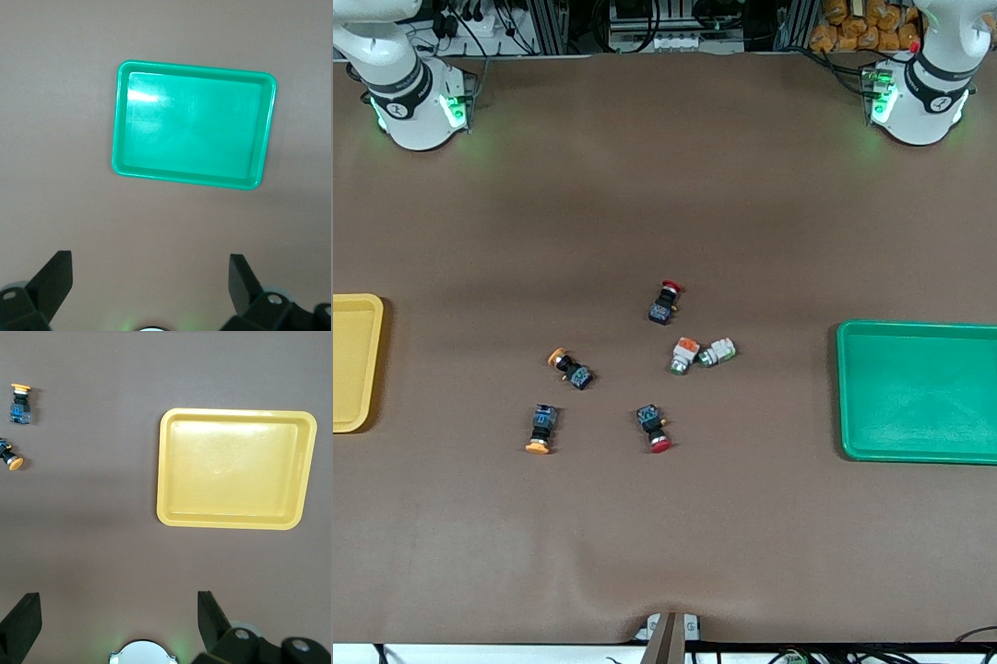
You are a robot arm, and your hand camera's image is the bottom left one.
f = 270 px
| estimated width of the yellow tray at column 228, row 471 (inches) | 13 |
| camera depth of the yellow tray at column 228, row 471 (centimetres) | 62 |
